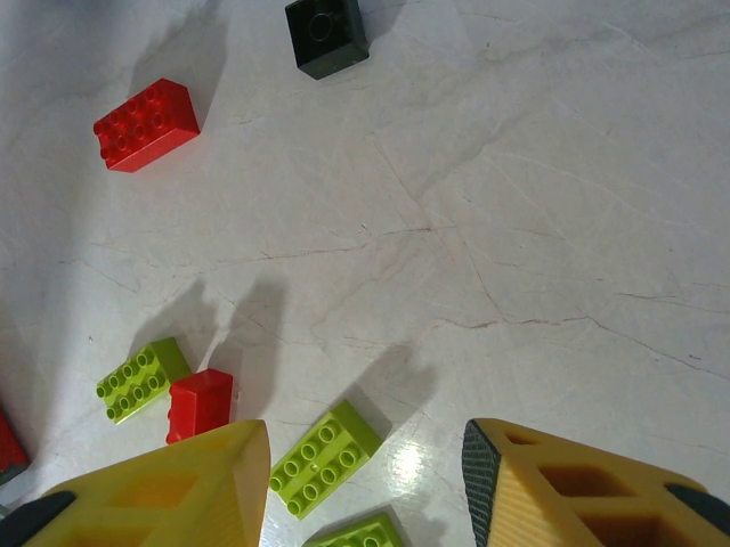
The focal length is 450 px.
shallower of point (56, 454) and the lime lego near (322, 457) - the lime lego near (322, 457)
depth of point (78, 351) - 34 cm
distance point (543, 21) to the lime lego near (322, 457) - 24 cm
